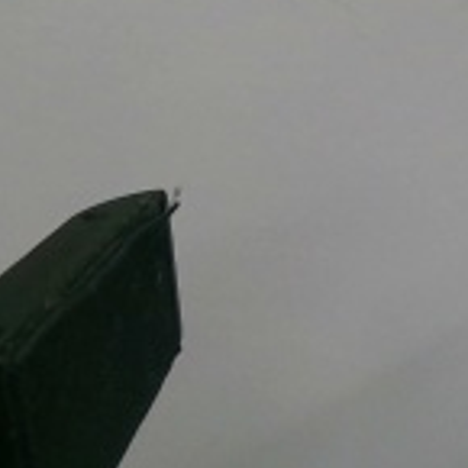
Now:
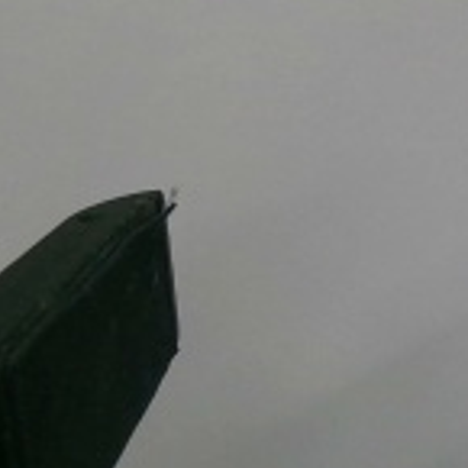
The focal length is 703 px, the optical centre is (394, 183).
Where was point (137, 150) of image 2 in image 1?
[129, 166]
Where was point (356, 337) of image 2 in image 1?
[345, 350]
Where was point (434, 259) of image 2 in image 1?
[422, 272]
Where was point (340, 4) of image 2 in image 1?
[331, 20]
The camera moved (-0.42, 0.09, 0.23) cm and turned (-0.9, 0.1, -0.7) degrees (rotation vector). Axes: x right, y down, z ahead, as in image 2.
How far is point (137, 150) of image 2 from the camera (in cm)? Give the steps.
In image 1: (129, 166)
Lens distortion: small
Corrected for the turn = (129, 166) rotated by (0.9, -0.1, 0.7) degrees = (128, 152)
Parallax in x = 128 - 137 = -9 px, too small to triangulate
Estimated depth ≈ 24.5 cm
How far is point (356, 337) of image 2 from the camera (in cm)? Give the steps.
In image 1: (345, 350)
Lens distortion: small
Corrected for the turn = (345, 350) rotated by (0.9, -0.1, 0.7) degrees = (342, 338)
Parallax in x = 342 - 356 = -14 px
Pixels from centre = 342 - 394 = -52 px
Depth = (focal length * move right - pixels from centre * move ahead) / parallax = (703 * (-0.42) - (-52) * 0.23) / (-14) = (-295.26 - (-11.96)) / (-14) = -283.3 / (-14) = 20.2 cm
